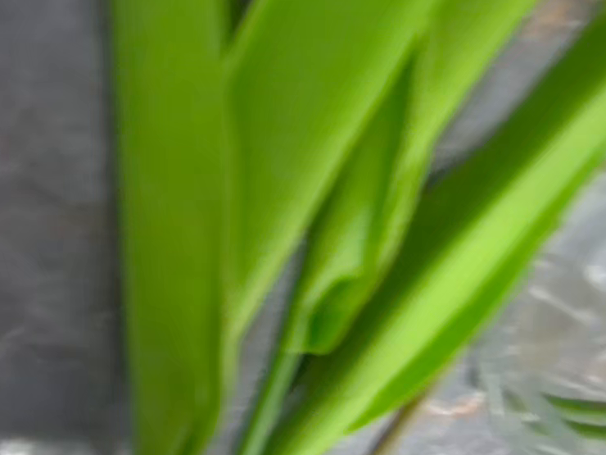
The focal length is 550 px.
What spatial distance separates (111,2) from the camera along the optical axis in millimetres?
70

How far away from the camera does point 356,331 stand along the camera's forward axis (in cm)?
11.4

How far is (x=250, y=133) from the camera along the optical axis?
7.5cm

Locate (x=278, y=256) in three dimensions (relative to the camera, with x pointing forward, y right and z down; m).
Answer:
(0.080, -0.004, 0.004)

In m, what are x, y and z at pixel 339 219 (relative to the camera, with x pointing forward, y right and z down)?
(0.094, 0.005, -0.001)

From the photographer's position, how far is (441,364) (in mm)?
122

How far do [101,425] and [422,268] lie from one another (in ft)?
0.210

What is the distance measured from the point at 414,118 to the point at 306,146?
0.021 meters

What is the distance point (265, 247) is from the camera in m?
0.078

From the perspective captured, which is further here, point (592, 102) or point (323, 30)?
point (592, 102)

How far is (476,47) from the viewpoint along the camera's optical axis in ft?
0.311

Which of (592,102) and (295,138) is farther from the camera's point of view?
(592,102)

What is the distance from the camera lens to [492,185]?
0.109 m

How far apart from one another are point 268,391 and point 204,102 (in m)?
0.059

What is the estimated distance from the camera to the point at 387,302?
113mm

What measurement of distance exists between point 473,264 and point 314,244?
0.032 meters

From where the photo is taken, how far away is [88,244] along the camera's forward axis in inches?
3.02

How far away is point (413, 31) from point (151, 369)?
0.181 feet

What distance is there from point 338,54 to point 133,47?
0.026 metres

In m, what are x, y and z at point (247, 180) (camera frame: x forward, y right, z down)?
(0.076, -0.008, -0.006)
